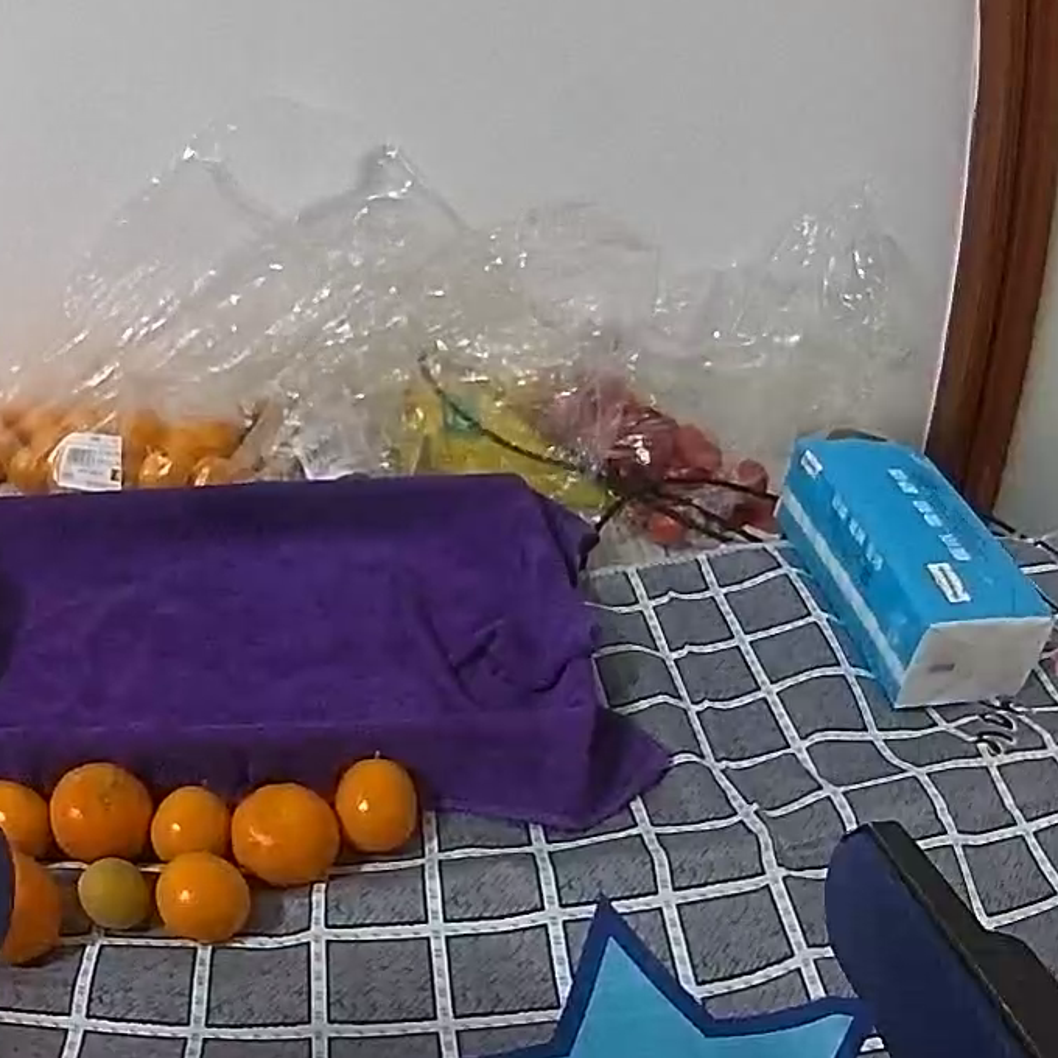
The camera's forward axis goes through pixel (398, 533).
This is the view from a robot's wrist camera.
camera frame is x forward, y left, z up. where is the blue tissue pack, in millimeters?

390, -231, -24

